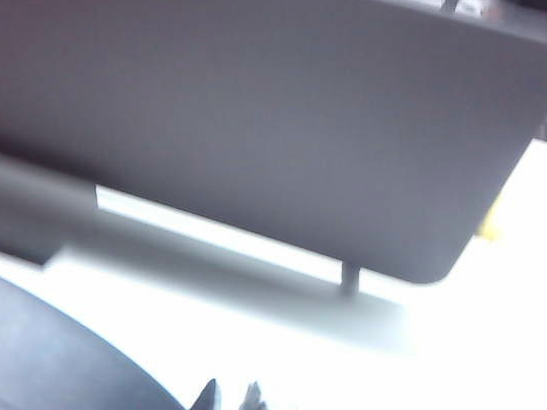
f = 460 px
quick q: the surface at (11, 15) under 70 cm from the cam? yes
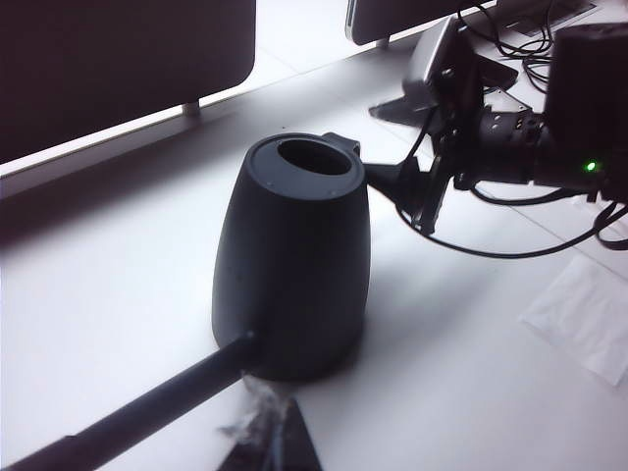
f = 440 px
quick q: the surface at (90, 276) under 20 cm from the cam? no
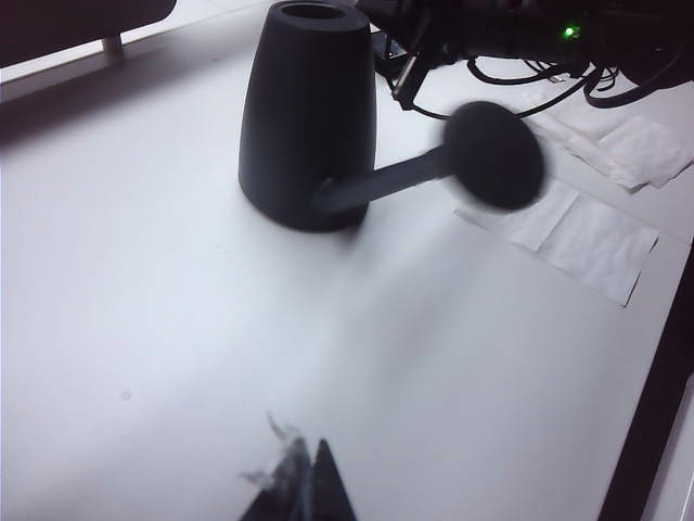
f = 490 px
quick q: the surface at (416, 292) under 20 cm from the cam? no
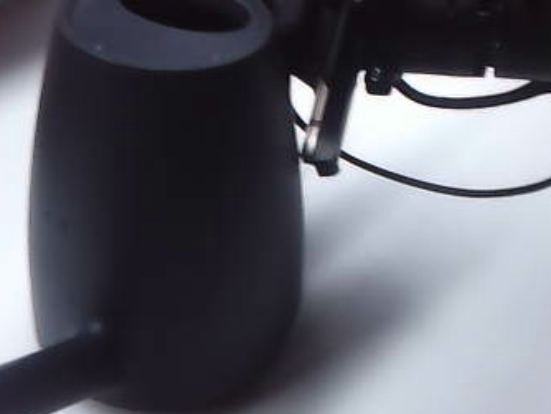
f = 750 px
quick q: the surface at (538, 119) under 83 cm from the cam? yes
